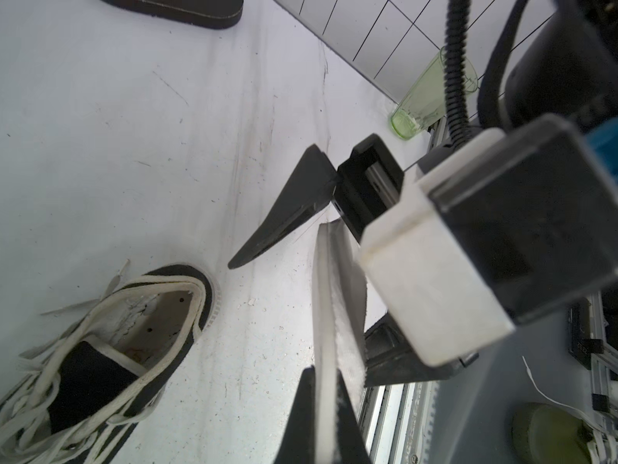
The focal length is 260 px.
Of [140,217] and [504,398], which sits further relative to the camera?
[504,398]

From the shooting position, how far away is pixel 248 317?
0.312m

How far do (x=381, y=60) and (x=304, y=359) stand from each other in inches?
22.67

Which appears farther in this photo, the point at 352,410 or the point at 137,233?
the point at 137,233

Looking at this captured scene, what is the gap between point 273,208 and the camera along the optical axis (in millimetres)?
137

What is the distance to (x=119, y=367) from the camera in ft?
0.699

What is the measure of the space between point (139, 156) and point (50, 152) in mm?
77

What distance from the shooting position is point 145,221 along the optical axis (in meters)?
0.296

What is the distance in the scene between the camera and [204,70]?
1.241ft

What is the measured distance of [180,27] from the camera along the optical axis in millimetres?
383

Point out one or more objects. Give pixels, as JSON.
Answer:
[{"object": "white insole", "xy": [326, 313]}]

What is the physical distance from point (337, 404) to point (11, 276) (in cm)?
32.7

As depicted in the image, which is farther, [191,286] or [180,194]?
[180,194]

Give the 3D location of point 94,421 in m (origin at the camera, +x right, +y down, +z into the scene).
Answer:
(-0.141, 0.117, 0.175)

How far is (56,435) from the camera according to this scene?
0.180 m

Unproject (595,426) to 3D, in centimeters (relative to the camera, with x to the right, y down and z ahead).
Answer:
(45.9, 29.2, 40.1)

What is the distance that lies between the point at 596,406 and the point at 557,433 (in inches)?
8.44

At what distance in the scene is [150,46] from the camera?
0.356m
